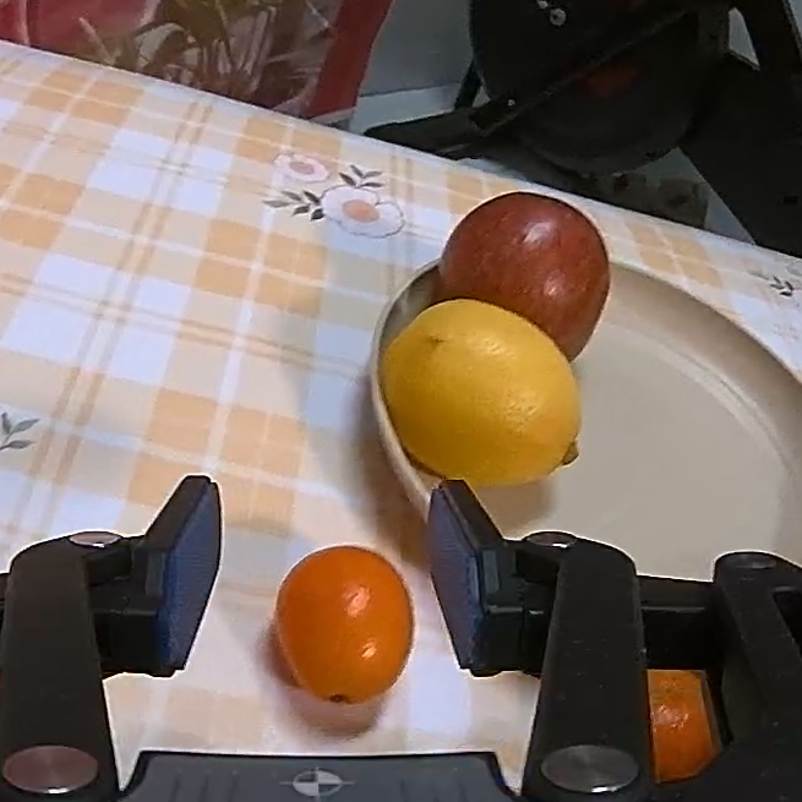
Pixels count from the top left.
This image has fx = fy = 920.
If the small orange fruit located at (341, 600) were pushed sideways until it fit snugly against the lemon, which way would it travel in the photo, left or right?
(1) left (2) right
Answer: (2) right
To tow the lemon over to the small orange fruit located at (341, 600), which way should the robot drag it, right or left?
(1) left (2) right
Answer: (1) left
When adding a border on one side to centre the beige plate located at (708, 451), which side gets the border, left or right?
(1) right (2) left
Answer: (1) right
